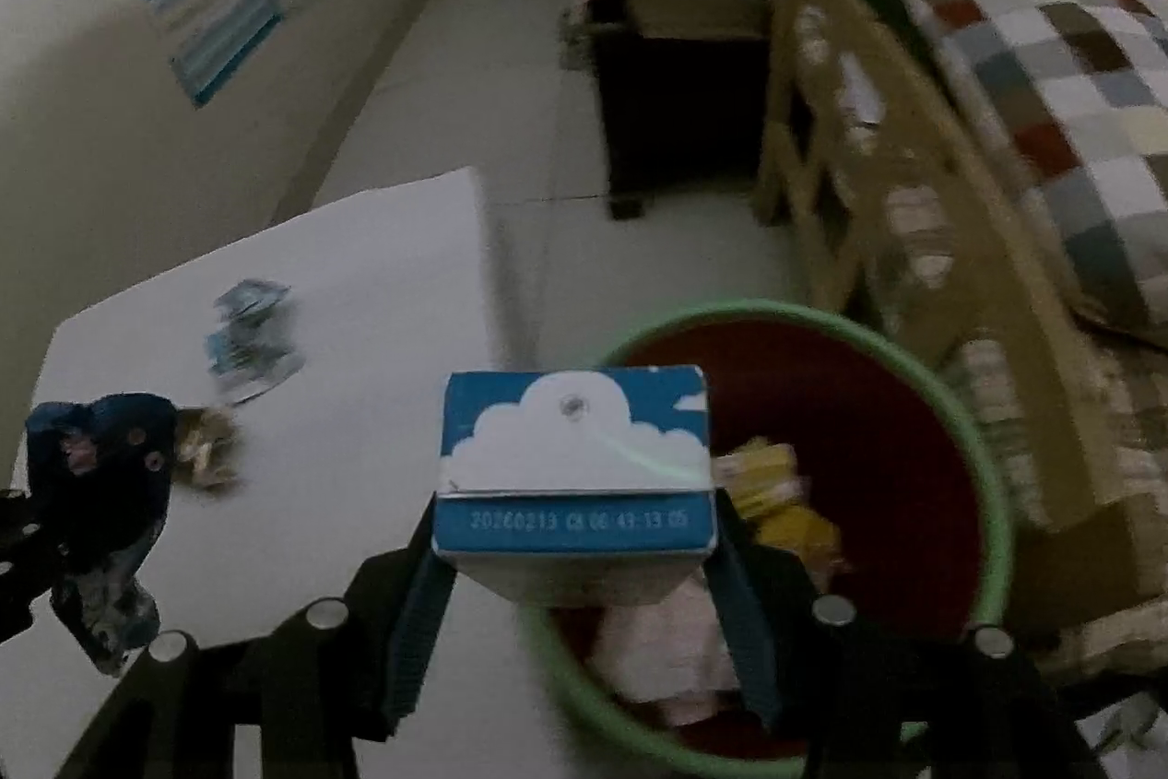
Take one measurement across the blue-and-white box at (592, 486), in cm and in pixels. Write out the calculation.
True size ≈ 4.6 cm
Edges: (437, 491), (712, 483)
Size in the image = sqrt((712 - 437)^2 + (491 - 483)^2) = 275 px
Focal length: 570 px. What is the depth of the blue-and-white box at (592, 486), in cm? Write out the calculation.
Depth = focal length * true size / size in the image = 570 * 4.6 / 275 = 9.5 cm
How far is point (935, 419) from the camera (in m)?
0.26
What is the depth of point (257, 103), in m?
0.98
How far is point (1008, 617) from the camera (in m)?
0.23
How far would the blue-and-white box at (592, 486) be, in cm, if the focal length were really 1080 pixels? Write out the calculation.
Depth = focal length * true size / size in the image = 1080 * 4.6 / 275 = 18.1 cm
